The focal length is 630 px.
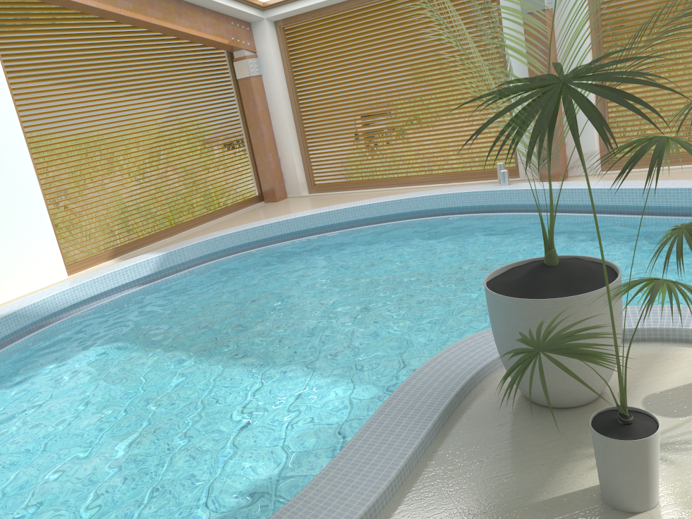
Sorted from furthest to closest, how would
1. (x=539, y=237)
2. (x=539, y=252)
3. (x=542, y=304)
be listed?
(x=539, y=237) → (x=539, y=252) → (x=542, y=304)

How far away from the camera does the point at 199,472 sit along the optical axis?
3.69 meters

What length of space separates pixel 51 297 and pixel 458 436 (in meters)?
5.72

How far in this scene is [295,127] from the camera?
11040 mm

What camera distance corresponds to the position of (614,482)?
2382 mm

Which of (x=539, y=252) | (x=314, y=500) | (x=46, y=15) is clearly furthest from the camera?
(x=46, y=15)

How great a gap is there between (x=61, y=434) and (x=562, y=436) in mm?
3453

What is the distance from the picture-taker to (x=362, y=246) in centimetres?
805

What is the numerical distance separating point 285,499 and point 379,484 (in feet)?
2.59

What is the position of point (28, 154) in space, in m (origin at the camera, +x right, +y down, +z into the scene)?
(-3.95, -1.30, 7.77)

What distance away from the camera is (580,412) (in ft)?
10.2

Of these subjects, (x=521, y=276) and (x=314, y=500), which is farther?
(x=521, y=276)

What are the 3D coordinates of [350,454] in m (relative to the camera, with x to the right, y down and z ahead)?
(0.02, 0.92, 2.97)

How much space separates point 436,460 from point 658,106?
22.7ft

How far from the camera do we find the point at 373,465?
2.85 metres

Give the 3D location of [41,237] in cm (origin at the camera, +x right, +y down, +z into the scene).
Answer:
(-385, -27, 791)

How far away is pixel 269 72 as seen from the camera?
35.1 ft

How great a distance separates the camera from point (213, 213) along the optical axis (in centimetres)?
1055

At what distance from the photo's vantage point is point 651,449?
230 cm

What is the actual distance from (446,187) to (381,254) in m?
2.45

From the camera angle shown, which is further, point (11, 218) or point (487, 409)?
point (11, 218)

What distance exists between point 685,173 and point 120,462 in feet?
22.8
